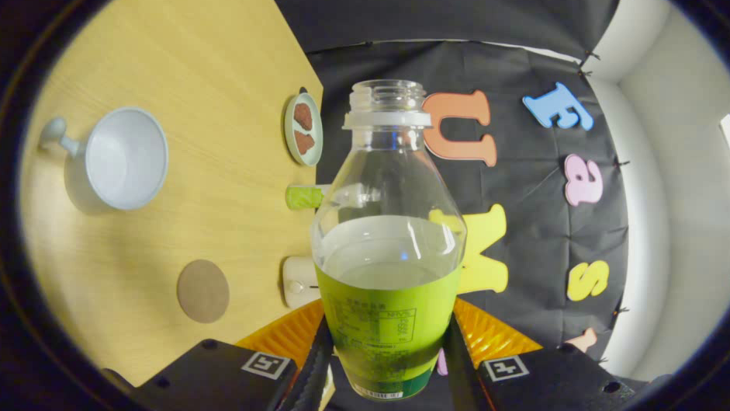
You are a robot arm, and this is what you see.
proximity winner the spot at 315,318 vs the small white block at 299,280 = spot at 315,318
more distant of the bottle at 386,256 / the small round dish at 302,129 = small round dish
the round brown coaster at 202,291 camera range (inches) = 11.1
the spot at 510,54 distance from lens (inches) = 31.6
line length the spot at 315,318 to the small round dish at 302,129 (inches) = 24.8
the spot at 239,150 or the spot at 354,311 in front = spot at 354,311
